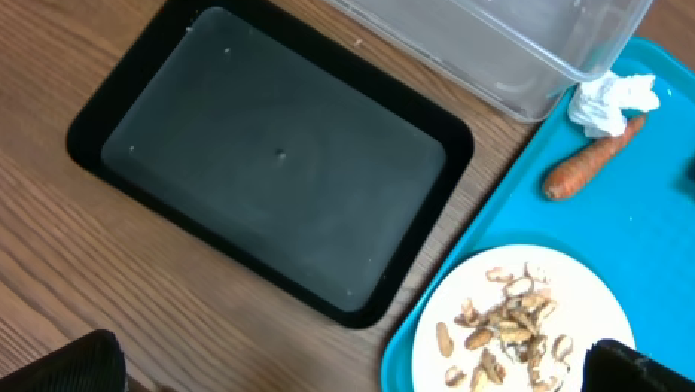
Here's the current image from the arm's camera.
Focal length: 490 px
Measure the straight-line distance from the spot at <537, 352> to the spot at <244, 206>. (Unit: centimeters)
26 centimeters
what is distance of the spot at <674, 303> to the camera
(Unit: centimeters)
42 centimeters
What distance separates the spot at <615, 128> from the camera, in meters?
0.40 meters
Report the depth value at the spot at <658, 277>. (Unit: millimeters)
421 millimeters
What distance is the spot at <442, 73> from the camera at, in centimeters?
43 centimeters
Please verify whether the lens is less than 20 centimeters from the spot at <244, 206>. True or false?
False
